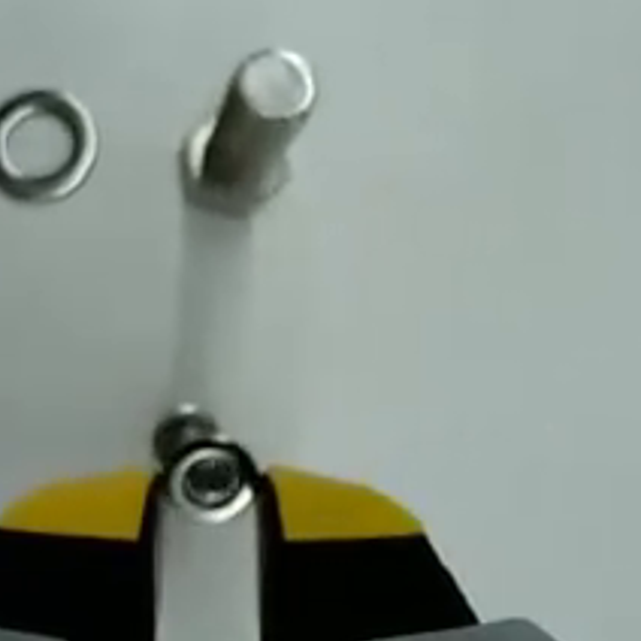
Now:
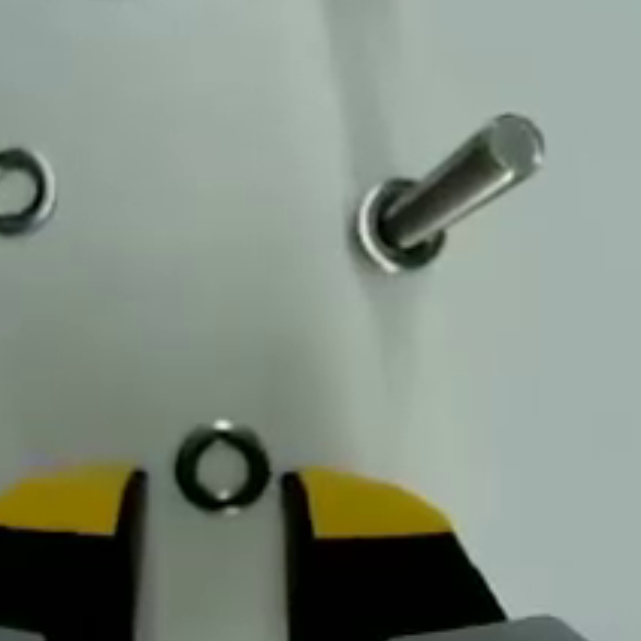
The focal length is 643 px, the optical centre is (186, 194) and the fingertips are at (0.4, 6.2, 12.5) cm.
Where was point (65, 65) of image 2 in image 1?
out of view
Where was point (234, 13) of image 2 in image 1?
[114, 238]
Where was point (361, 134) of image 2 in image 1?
[185, 369]
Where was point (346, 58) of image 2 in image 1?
[192, 300]
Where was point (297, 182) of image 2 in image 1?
[129, 394]
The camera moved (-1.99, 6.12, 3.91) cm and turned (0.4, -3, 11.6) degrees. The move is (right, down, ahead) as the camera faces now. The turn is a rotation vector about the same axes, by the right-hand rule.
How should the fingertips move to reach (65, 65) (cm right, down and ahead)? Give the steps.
In image 1: out of view, so can't triangulate
Depth: about 14.6 cm
Right of the camera = (x - centre x) * depth / focal length = (65 - 186) * 14.6 / 643 = -2.7 cm
Down from the camera = (y - centre y) * depth / focal length = (65 - 194) * 14.6 / 643 = -2.9 cm
From the fingertips = (right, down, depth) - fingertips = (-2.7, -2.9, 14.6) - (0.4, 6.2, 12.5) = (-3.1, -9.1, 2.1) cm
Between the fingers? no
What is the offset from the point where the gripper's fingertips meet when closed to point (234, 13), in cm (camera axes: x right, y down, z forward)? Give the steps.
In image 1: (114, 238)
Lens distortion: small
Without the rotation = (114, 238) rotated by (-0.4, 3, -11.6) degrees = (158, 252)
Shift in y = 252 - 13 = 239 px
Pixels from centre = 252 - 194 = 58 px
Depth = (focal length * move down - pixels from centre * move ahead) / shift = (643 * 6.12 - 58 * 3.91) / 239 = (3935.16 - 226.78) / 239 = 3708.38 / 239 = 15.5 cm
Right of the camera = (x - centre x) * depth / focal length = (234 - 186) * 15.5 / 643 = 1.2 cm
Down from the camera = (y - centre y) * depth / focal length = (13 - 194) * 15.5 / 643 = -4.4 cm
From the fingertips = (right, down, depth) - fingertips = (1.2, -4.4, 15.5) - (0.4, 6.2, 12.5) = (0.8, -10.6, 3.0) cm
Between the fingers? no
